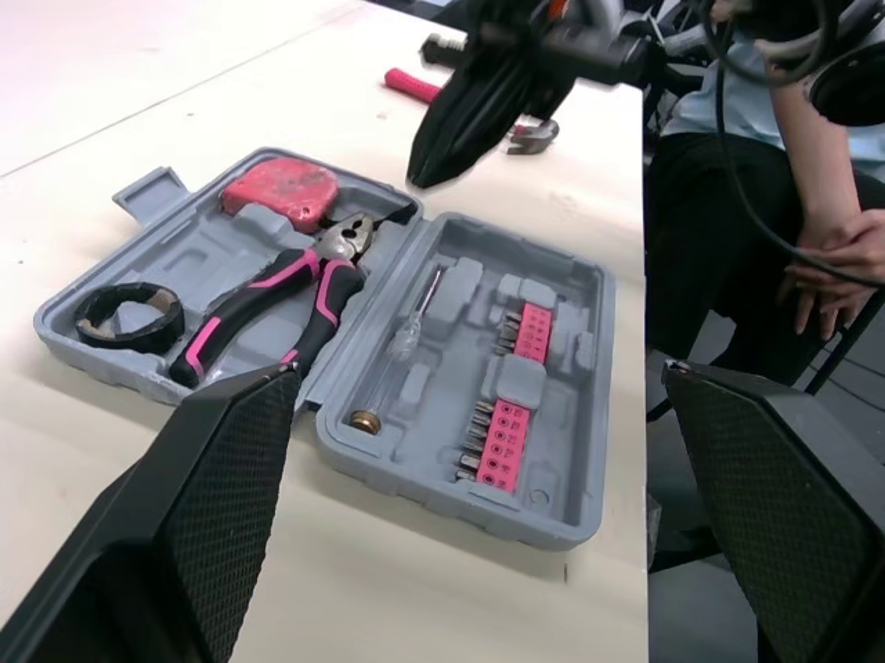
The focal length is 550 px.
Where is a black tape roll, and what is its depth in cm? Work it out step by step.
Pixel: (155, 339)
Endpoints: (76, 311), (182, 321)
Apparent span = √((182 - 76)² + (321 - 311)²) = 106 px
Physical span ≈ 4.5 cm
Depth = focal length × physical span / apparent span = 550 × 4.5 / 106 = 23.3 cm
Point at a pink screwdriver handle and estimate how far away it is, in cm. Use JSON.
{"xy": [401, 82], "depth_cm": 55.3}
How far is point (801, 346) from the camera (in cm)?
83.1
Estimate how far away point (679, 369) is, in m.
0.100
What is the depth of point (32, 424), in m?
0.218
